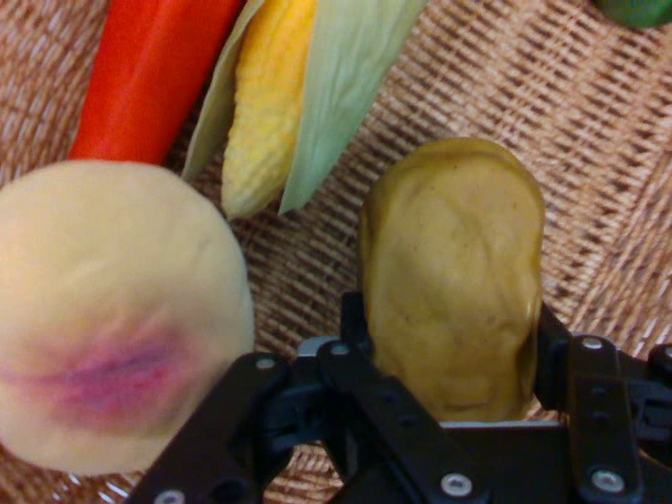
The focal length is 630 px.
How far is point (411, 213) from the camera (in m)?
0.17
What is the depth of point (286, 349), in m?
0.22
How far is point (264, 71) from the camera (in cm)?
17.4
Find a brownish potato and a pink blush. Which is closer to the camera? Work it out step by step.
Brownish potato: at (455, 276), depth ≈ 16.9 cm
Pink blush: at (111, 314), depth ≈ 14.6 cm
Comparison: 14.6 < 16.9
Answer: pink blush
